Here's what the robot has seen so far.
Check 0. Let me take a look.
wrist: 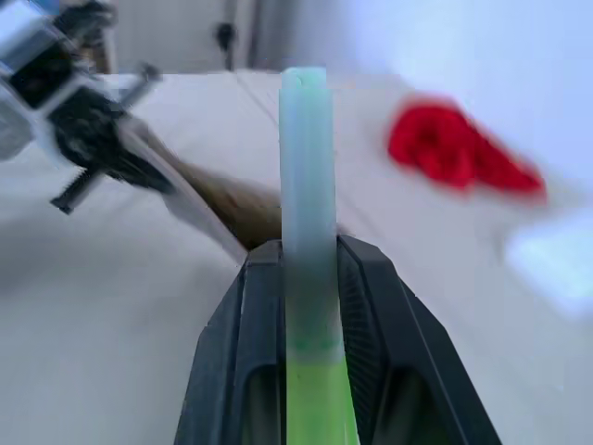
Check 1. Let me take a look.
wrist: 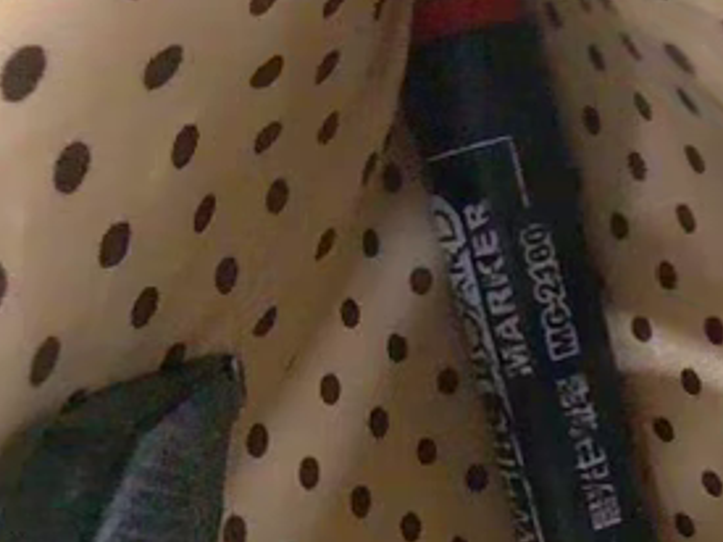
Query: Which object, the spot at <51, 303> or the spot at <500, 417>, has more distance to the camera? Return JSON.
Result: {"result": "spot at <500, 417>"}
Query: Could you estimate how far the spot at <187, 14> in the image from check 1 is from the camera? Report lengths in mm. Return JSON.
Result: {"result_mm": 81}
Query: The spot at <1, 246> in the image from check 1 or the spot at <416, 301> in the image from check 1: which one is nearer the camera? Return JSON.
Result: {"result": "spot at <1, 246> in the image from check 1"}
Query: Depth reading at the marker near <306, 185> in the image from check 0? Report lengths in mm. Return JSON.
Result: {"result_mm": 93}
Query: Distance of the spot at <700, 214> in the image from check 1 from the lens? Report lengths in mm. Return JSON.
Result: {"result_mm": 126}
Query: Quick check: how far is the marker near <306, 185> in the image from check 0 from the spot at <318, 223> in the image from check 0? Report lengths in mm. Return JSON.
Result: {"result_mm": 10}
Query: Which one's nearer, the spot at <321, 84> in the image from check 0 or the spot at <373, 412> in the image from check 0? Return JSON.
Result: {"result": "spot at <373, 412> in the image from check 0"}
